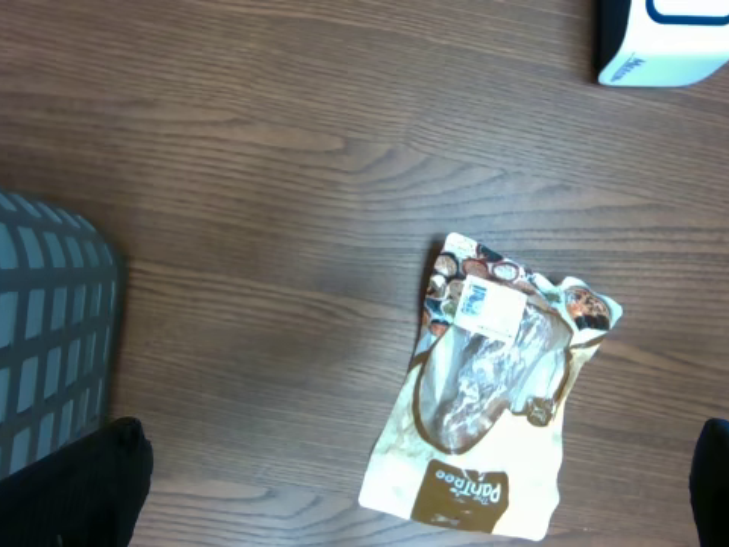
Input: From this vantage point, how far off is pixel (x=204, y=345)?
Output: 0.395 meters or so.
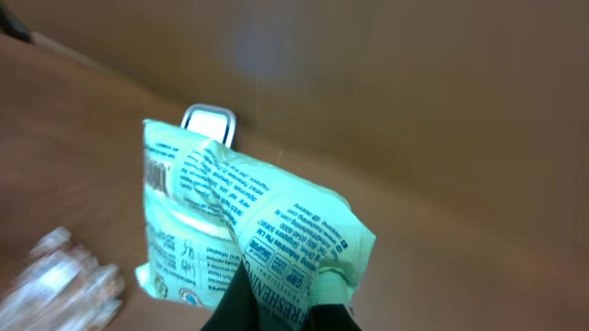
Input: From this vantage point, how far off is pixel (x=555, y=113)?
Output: 0.331 meters or so.
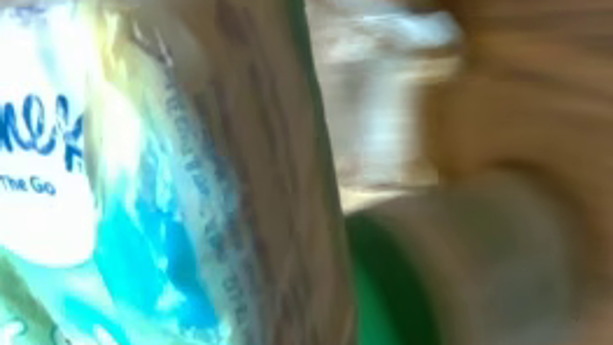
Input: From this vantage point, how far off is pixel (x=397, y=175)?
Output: 0.313 meters or so.
